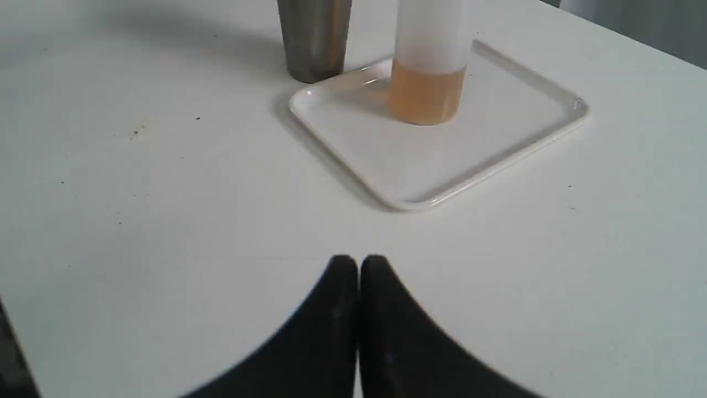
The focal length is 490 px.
Measured from the camera, the bottle at pixel <427, 72> is 17.0 in away.
From the viewpoint of this photo, the tray at pixel <497, 137> is 18.9 in away.
Along the camera's viewing axis, point <171, 45> is 21.6 in out.
Out of point <520, 235> and point <391, 307>, the one further from the camera is point <520, 235>.
The front-to-back separation from point <94, 375> back to point <515, 71> is 11.7 in.
